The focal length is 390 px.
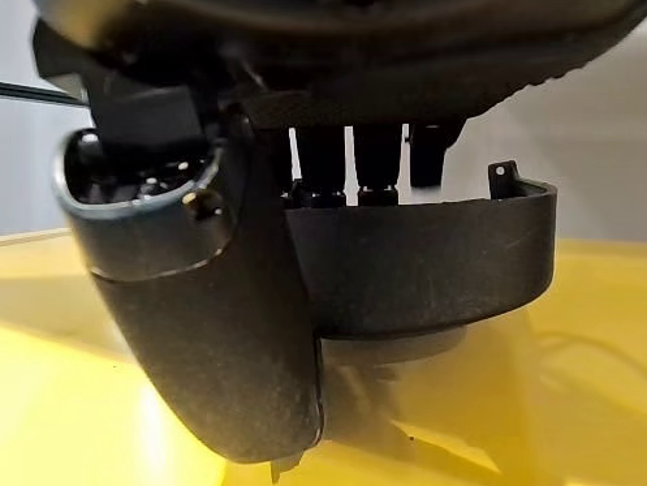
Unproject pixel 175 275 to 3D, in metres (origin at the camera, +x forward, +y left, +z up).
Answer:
(0.057, 0.022, -0.005)

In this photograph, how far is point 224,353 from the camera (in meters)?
0.065

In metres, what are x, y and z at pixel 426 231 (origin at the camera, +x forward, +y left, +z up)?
(0.084, -0.022, 0.003)

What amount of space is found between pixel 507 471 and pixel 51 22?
14.7 cm

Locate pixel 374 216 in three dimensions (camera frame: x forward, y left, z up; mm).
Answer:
(84, -11, 6)

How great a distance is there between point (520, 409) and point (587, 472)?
0.027 m

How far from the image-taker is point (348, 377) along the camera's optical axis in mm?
144

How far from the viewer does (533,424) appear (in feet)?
0.435

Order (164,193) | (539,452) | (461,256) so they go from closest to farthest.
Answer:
(164,193) → (461,256) → (539,452)

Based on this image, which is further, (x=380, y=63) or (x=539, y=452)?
(x=539, y=452)

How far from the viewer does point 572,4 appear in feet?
0.165

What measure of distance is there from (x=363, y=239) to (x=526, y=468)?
8.9 cm

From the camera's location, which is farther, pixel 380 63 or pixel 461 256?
pixel 461 256

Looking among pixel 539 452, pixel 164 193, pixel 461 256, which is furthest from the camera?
pixel 539 452

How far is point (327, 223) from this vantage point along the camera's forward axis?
8.5 cm

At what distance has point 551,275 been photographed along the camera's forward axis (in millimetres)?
103

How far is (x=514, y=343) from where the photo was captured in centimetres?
18.0

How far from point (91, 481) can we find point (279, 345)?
0.294ft

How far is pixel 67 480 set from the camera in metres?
0.115

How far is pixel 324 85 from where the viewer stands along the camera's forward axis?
61 millimetres

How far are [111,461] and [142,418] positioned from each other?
0.061ft

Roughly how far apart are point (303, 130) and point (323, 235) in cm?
6.0
